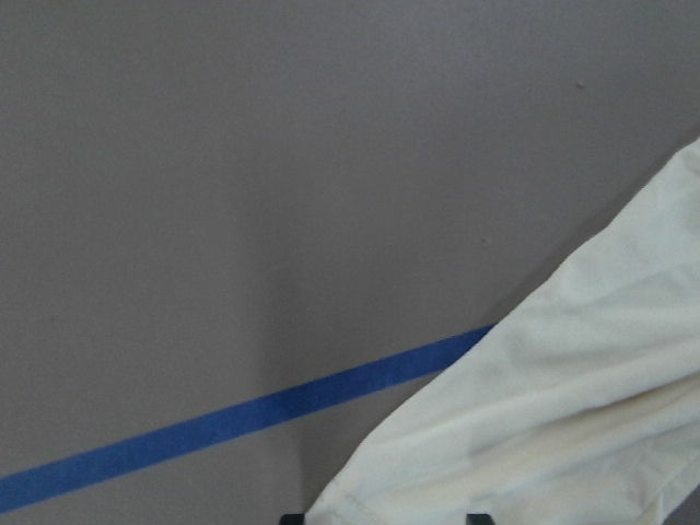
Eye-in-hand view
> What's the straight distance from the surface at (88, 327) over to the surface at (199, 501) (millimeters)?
63
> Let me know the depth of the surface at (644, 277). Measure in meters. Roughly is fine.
0.19
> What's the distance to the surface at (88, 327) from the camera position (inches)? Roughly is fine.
6
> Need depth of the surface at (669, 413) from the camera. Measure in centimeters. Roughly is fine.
18
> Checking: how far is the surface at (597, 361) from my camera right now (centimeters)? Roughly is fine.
18
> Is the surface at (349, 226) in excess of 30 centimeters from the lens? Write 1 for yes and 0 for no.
0
